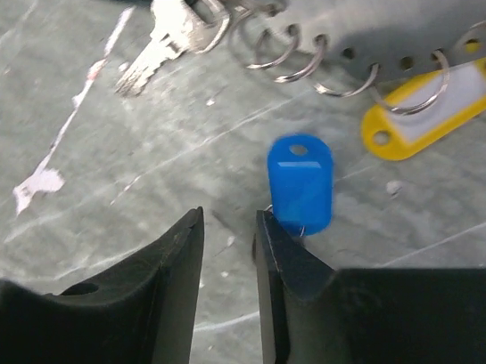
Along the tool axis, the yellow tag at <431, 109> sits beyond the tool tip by 1.5 centimeters.
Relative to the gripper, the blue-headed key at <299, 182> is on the right.
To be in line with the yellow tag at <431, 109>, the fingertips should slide 6.7 centimeters to the right.
